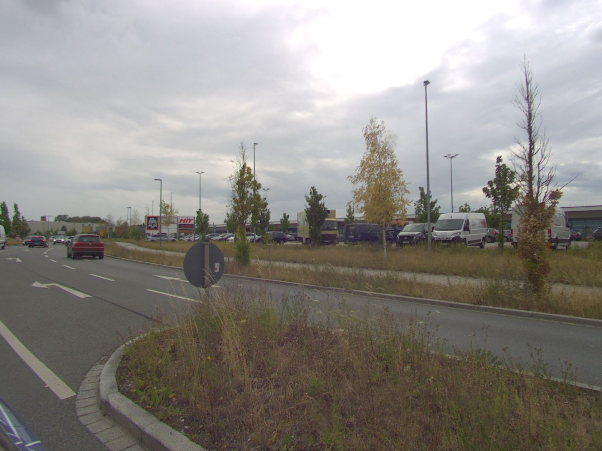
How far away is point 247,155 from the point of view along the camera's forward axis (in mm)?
16503

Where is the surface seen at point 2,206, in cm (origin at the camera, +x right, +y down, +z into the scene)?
(-4755, -298, 5962)

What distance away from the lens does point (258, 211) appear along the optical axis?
53.3 feet

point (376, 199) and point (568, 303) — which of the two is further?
point (376, 199)

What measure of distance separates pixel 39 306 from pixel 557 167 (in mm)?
11774

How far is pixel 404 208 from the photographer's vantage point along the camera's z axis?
18090 millimetres

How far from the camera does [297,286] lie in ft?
38.5

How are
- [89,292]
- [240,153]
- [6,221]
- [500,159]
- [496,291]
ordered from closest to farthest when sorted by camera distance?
[496,291]
[89,292]
[240,153]
[500,159]
[6,221]

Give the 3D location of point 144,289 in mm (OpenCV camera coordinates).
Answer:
(-4389, 1737, 10535)

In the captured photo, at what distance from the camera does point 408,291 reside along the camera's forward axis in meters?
10.8

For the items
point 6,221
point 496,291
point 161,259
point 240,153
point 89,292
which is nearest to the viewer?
point 496,291

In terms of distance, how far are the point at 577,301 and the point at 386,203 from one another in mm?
10179

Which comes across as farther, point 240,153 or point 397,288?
point 240,153

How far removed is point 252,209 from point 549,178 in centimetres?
1091

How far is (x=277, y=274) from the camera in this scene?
42.8 feet

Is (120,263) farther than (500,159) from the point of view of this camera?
Yes

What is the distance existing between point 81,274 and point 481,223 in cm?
2459

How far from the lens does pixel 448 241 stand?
2375 centimetres

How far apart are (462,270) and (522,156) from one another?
6.19m

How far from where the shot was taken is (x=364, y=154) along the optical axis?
19.4 metres

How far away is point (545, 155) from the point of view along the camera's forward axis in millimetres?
8521

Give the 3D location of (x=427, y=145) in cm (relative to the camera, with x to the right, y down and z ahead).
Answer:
(801, -493, 2382)

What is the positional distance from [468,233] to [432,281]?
13.3 m
